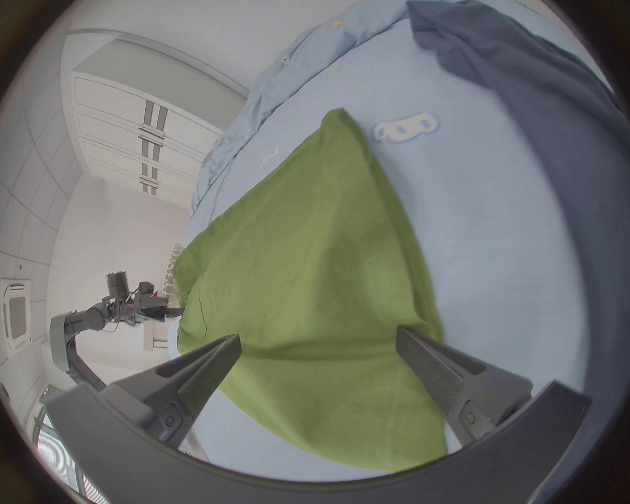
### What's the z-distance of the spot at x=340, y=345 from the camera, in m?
around 0.098 m

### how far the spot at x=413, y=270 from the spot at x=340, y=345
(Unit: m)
around 0.063 m

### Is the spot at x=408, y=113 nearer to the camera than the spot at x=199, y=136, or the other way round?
the spot at x=408, y=113

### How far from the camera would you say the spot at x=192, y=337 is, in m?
around 0.265 m

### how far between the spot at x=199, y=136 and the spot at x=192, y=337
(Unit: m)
around 1.376 m

